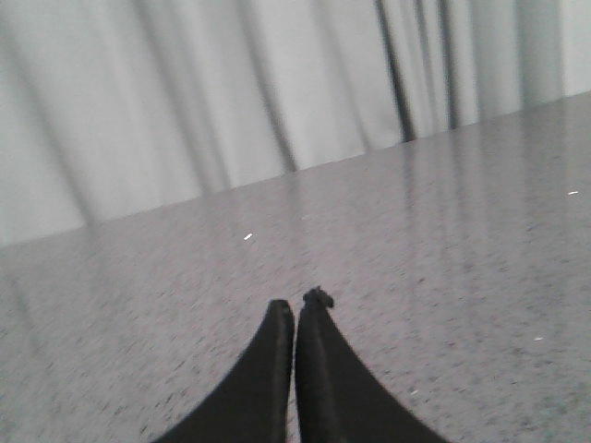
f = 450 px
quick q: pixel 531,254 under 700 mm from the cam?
Yes
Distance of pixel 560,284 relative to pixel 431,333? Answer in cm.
Around 10.4 cm, point to point.
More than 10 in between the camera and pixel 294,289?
Yes
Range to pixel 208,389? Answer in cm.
Depth: 26.5 cm.
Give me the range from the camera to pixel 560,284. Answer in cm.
Roughly 31.5 cm from the viewpoint.
